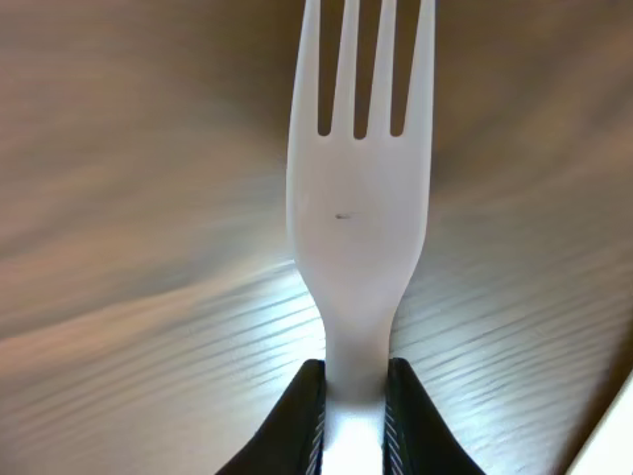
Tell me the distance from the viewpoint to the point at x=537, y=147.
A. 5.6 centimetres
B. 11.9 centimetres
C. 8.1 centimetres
B
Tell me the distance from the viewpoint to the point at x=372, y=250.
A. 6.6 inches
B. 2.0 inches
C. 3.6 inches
C
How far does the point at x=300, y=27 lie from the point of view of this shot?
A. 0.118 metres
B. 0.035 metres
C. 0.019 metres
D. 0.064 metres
A
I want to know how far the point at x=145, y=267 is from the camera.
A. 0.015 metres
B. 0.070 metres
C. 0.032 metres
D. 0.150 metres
D
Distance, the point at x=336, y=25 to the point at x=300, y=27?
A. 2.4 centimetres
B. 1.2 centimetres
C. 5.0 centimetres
B
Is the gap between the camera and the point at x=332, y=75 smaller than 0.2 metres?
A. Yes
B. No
A
